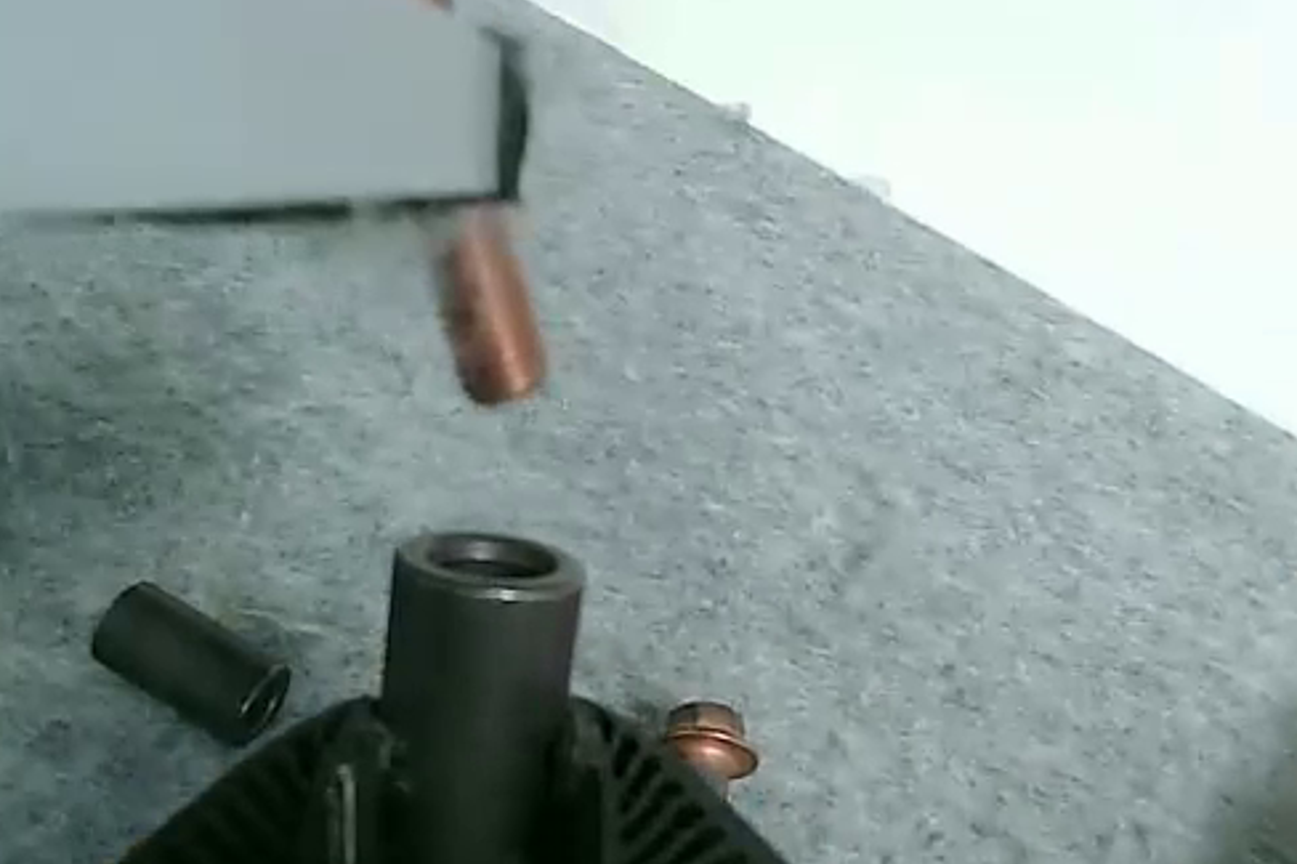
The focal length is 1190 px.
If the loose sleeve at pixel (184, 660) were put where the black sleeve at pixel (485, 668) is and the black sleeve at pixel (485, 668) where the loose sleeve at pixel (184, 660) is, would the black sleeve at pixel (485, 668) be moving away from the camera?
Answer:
yes
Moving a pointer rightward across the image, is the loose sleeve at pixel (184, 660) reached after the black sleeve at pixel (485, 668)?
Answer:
no
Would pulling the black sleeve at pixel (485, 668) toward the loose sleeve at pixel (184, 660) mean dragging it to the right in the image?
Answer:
no
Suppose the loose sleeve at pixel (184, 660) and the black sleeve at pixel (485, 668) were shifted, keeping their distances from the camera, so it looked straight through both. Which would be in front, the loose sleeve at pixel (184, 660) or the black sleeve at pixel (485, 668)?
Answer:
the black sleeve
